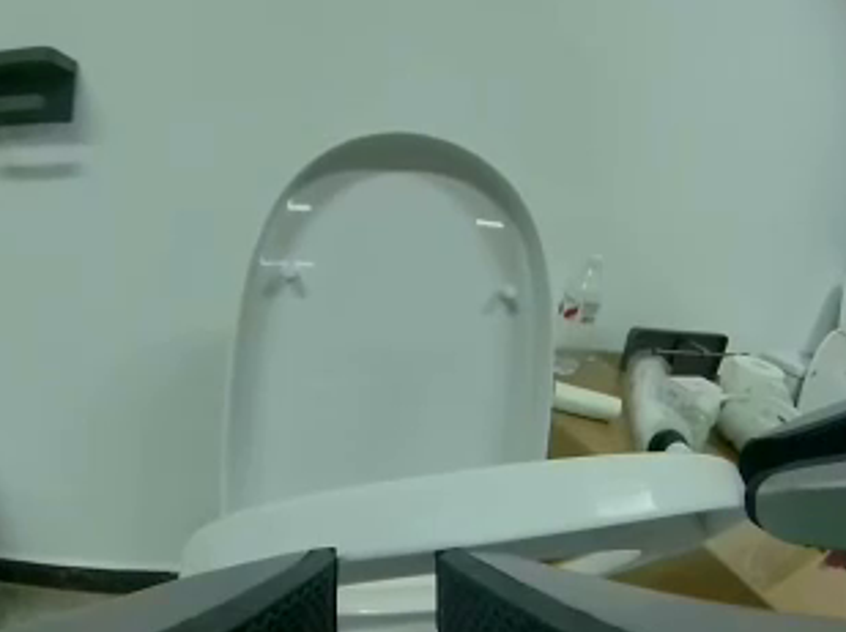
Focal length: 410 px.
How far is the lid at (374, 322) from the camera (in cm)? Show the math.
Physical span ≈ 35.9 cm
Edge pixels: (239, 322), (551, 322)
Apparent span = 551 − 239 = 312 px
Depth = focal length × physical span / apparent span = 410 × 35.9 / 312 = 47.2 cm
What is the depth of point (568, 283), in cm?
72.1
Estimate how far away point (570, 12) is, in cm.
60.1
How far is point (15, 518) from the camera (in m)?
0.69
